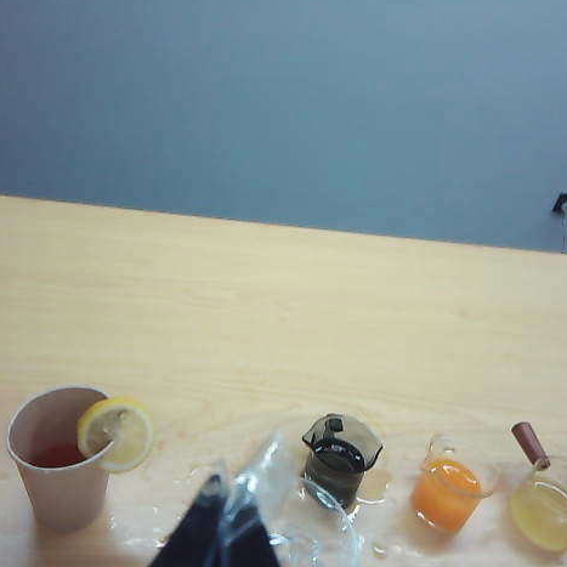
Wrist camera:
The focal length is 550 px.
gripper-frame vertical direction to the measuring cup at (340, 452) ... Down.
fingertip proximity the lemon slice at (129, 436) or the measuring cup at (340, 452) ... The lemon slice.
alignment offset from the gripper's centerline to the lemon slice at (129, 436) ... Left 9.9 cm; down 20.6 cm.
